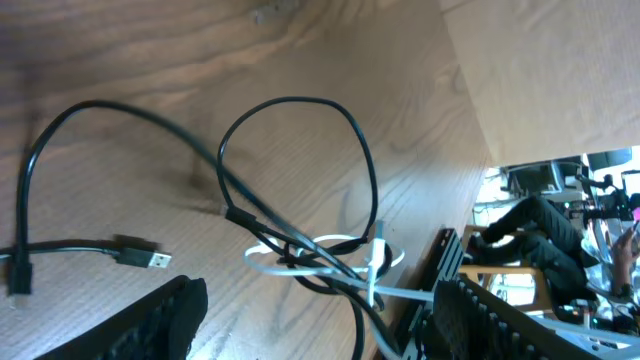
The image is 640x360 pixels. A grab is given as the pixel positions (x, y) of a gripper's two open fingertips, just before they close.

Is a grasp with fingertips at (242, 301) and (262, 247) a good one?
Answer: No

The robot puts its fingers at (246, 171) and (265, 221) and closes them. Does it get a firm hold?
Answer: No

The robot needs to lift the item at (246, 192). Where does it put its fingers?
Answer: [[246, 142], [273, 245]]

